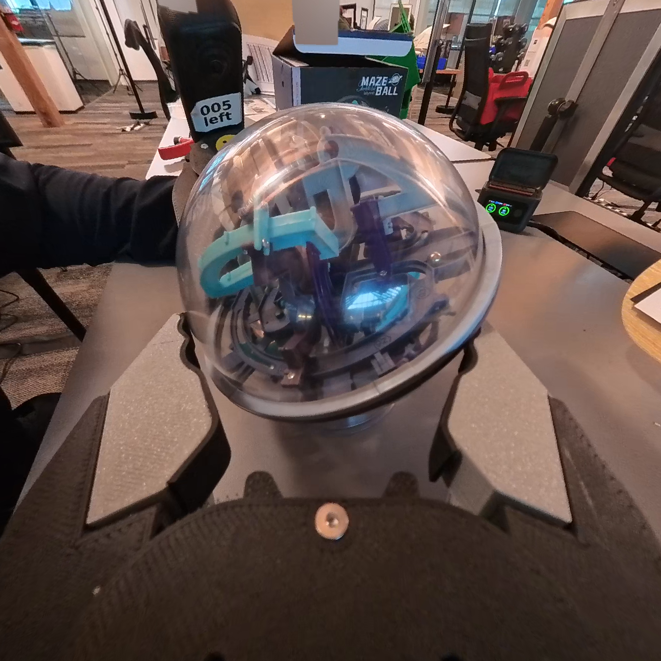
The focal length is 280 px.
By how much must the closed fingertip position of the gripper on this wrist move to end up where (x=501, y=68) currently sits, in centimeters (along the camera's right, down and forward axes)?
(149.7, -228.1, 227.5)

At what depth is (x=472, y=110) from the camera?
224.0 cm

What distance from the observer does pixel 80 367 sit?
8.92 inches

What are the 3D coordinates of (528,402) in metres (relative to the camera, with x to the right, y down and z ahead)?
(0.056, 0.021, 0.079)

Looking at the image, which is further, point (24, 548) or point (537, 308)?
point (537, 308)

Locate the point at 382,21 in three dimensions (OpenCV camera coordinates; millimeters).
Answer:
(569, -3396, 3048)

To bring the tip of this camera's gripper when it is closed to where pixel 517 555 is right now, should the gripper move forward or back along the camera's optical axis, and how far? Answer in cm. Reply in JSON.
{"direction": "back", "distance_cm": 10.7}

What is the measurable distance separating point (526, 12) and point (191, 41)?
7.560 meters

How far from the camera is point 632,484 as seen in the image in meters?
0.178

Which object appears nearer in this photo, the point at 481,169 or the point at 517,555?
the point at 517,555

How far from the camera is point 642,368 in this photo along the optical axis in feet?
0.796

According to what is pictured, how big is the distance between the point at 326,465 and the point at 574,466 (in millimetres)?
143

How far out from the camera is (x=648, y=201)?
1.551 metres

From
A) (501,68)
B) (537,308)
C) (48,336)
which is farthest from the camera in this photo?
(501,68)

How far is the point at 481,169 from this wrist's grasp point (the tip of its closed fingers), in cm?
65.8

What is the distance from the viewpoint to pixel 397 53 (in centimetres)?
38.8

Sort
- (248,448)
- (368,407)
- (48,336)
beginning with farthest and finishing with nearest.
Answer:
1. (48,336)
2. (248,448)
3. (368,407)

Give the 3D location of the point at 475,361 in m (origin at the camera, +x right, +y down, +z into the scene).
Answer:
(0.050, 0.010, 0.094)

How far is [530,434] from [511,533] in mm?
27

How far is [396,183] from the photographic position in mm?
110

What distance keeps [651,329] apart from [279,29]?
159.7 centimetres

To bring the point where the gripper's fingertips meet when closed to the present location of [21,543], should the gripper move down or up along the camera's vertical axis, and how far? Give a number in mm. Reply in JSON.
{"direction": "down", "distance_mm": 52}

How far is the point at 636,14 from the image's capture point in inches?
18.45

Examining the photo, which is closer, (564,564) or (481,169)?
(564,564)

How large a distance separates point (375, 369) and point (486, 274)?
56 millimetres

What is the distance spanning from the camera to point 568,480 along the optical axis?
6.0cm

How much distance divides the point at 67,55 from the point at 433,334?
8.013m
